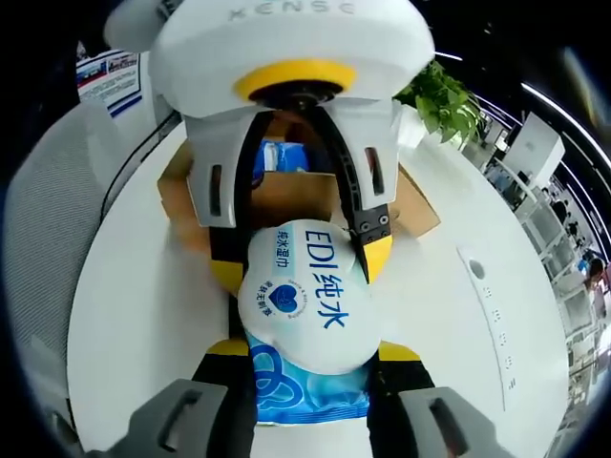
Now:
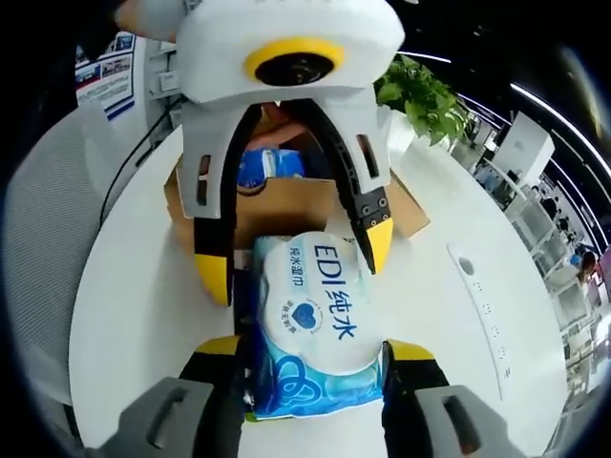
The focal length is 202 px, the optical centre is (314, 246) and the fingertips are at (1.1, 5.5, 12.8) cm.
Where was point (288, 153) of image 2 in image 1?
[292, 146]
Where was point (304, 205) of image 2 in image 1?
[304, 199]
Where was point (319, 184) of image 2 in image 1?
[322, 178]
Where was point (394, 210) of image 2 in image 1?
[403, 209]
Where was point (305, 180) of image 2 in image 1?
[308, 174]
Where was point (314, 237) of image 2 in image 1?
[307, 223]
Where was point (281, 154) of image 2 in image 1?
[284, 147]
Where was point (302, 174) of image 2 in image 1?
[305, 168]
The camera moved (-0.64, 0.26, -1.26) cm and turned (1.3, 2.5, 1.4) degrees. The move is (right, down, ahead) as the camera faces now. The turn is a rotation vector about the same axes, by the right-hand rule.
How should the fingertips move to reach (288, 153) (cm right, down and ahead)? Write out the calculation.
Match in image 1: (292, 146)
Lens distortion: small
Corrected for the turn = (292, 146) rotated by (-1.3, -2.5, -1.4) degrees = (281, 152)
Disparity in x = 281 - 288 = -7 px, too small to triangulate
Estimated depth: about 25.3 cm
Right of the camera: about -3.5 cm
Down from the camera: about -12.8 cm
Offset = (right, down, depth) - fingertips = (-3.5, -12.8, 25.3) - (1.1, 5.5, 12.8) = (-4.6, -18.3, 12.5) cm
Between the fingers? no
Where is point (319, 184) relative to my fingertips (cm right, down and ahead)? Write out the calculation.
Match in image 1: (322, 178)
Lens distortion: small
Corrected for the turn = (322, 178) rotated by (-1.3, -2.5, -1.4) degrees = (312, 183)
Disparity in x = 312 - 319 = -7 px, too small to triangulate
Estimated depth: about 16.4 cm
Right of the camera: about 0.4 cm
Down from the camera: about -5.2 cm
Offset = (right, down, depth) - fingertips = (0.4, -5.2, 16.4) - (1.1, 5.5, 12.8) = (-0.7, -10.7, 3.6) cm
Between the fingers? no
